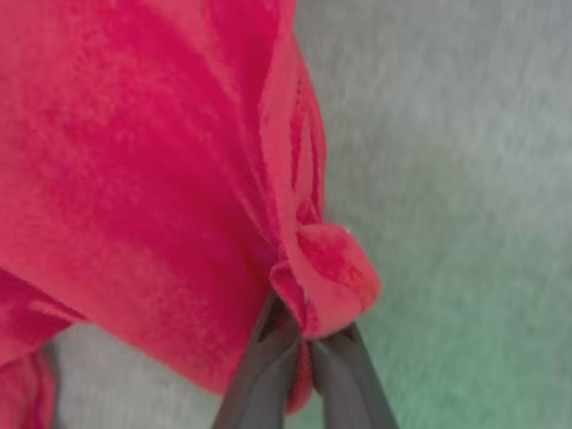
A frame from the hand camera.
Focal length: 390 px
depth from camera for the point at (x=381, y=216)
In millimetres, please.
about 98mm
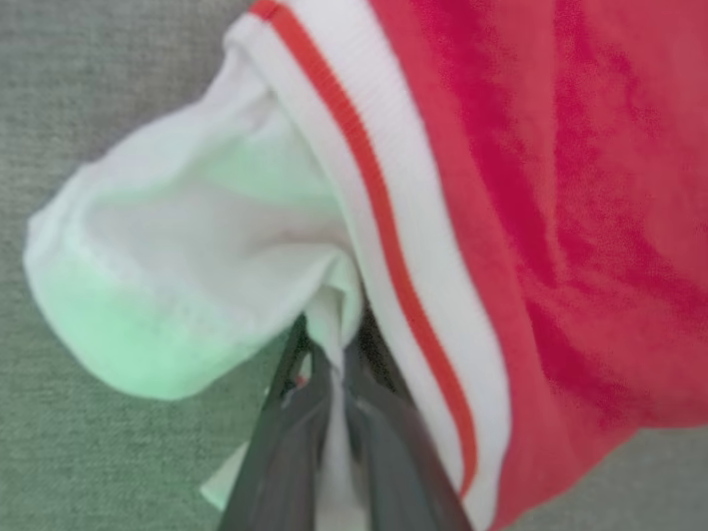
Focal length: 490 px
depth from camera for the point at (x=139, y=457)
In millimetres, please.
about 116mm
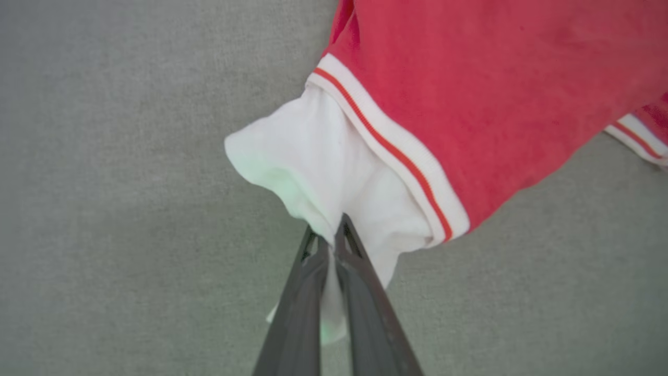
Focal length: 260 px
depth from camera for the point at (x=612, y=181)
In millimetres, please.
about 162mm
